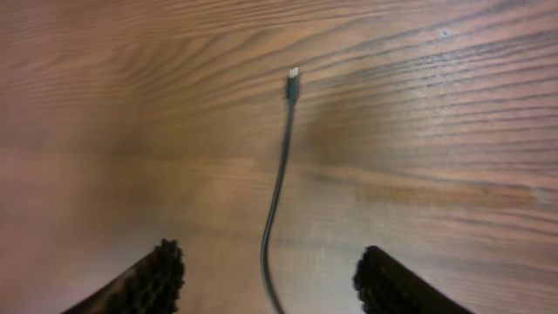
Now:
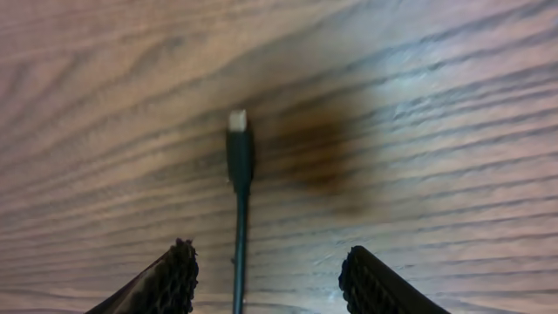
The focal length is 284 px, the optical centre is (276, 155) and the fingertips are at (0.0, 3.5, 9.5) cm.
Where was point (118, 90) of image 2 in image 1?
[232, 54]
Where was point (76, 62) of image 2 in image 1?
[214, 39]
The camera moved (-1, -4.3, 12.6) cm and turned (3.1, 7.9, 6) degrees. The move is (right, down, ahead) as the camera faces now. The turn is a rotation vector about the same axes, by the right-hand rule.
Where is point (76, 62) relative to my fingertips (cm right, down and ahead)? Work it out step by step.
Match in image 1: (214, 39)
Lens distortion: small
Corrected for the turn = (214, 39) rotated by (-3.1, -7.9, -6) degrees = (162, 61)
Parallax in x = 162 - 76 = 86 px
Pixels from centre = 162 - 276 = -114 px
Depth = (focal length * move right - pixels from centre * move ahead) / parallax = (284 * (-1) - (-114) * 12.6) / 86 = (-284 - (-1436.4)) / 86 = 1152.4 / 86 = 13.4 cm
Right of the camera ≈ -9.6 cm
Down from the camera ≈ -4.5 cm
Offset = (right, down, depth) - fingertips = (-9.6, -4.5, 13.4) - (0.0, 3.5, 9.5) = (-9.6, -8.0, 3.9) cm
Between the fingers? no
